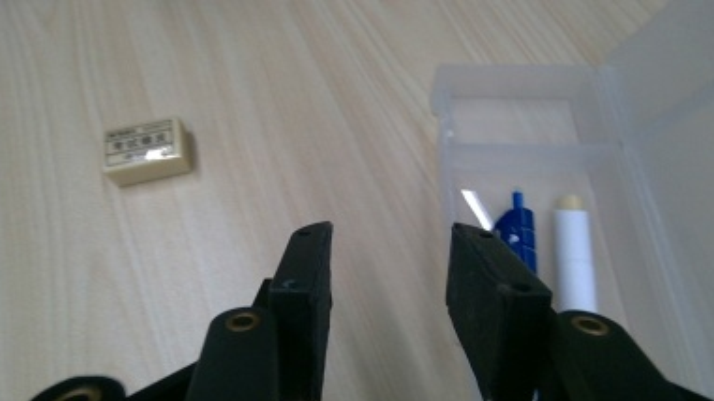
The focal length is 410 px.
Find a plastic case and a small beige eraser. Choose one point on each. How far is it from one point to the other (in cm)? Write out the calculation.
Plastic case: at (623, 133), depth ≈ 16.6 cm
Small beige eraser: at (147, 152), depth ≈ 16.6 cm
Offset in the image plane ≈ 19.6 cm
Depth offset = 16.6 − 16.6 = 0.0 cm
Total distance = √(offset in the image plane² + depth offset²) = √(19.6² + 0.0²) = 19.6 cm
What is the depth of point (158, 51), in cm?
20.4
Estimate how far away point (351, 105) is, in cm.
19.3
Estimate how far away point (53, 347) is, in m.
0.15
